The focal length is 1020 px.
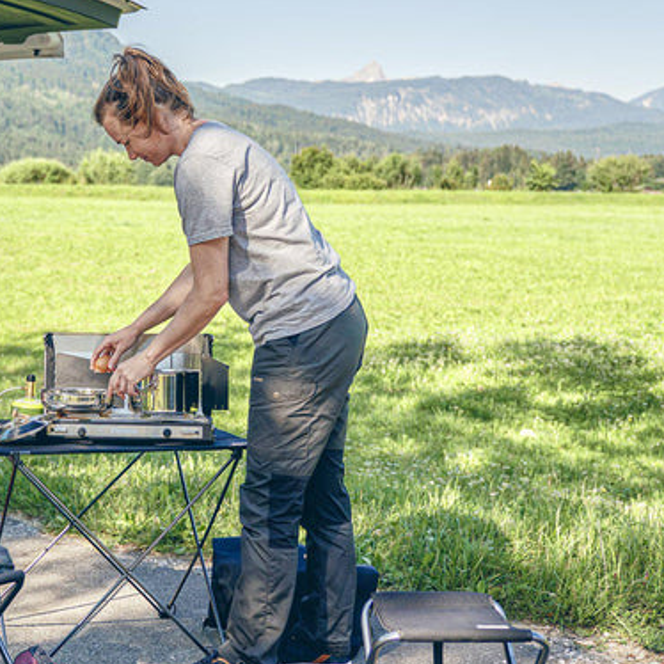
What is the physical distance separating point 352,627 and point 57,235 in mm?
28104

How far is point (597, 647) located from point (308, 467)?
1.40m

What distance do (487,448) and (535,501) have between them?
7.29ft

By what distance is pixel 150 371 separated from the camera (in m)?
3.27

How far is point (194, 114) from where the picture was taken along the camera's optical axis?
10.8 feet

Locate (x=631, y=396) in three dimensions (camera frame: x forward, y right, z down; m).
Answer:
(9.68, 2.79, 0.60)

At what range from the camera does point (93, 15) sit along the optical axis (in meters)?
4.27

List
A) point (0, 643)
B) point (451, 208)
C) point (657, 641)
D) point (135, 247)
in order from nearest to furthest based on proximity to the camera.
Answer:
point (0, 643), point (657, 641), point (135, 247), point (451, 208)

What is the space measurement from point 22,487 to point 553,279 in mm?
17472

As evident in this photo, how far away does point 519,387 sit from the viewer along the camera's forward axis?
395 inches

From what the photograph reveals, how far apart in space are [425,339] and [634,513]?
25.3 ft

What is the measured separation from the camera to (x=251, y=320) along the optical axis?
3.31 meters

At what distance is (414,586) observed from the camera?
435 centimetres

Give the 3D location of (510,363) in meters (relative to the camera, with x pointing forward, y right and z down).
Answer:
(11.28, 1.95, 0.33)

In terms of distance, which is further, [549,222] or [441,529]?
[549,222]

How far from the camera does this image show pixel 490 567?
437 cm

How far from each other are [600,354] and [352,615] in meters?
8.79

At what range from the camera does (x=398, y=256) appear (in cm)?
2699

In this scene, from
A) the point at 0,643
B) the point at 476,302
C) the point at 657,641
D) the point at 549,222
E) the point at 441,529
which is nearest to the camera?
the point at 0,643

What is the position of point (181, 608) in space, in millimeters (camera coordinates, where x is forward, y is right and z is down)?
(4121, -598, 1093)

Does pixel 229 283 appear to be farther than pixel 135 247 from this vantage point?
No

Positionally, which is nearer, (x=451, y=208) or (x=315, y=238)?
(x=315, y=238)

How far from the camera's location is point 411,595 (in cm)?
311
